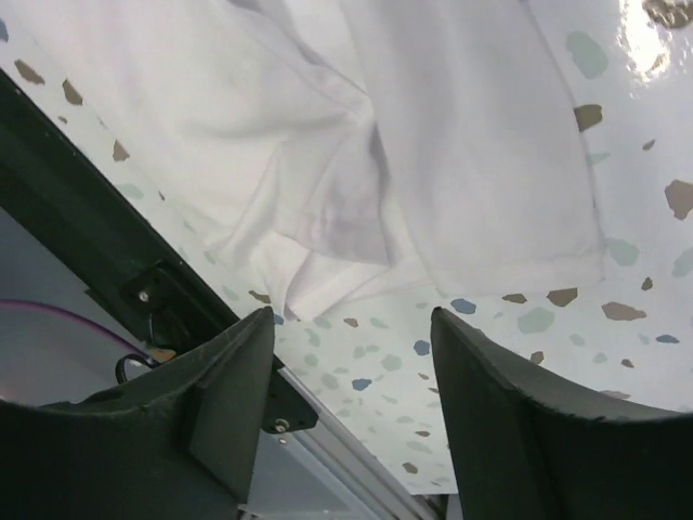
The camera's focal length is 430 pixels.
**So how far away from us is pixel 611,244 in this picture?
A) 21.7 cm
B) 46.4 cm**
A) 21.7 cm

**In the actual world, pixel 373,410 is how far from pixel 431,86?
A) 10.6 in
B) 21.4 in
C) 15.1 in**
A) 10.6 in

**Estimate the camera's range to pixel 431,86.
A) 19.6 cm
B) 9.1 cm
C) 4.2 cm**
A) 19.6 cm

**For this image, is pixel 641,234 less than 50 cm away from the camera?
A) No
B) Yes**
B) Yes

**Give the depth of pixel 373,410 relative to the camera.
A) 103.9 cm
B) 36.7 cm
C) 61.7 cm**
B) 36.7 cm

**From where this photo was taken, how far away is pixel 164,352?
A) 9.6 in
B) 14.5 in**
B) 14.5 in

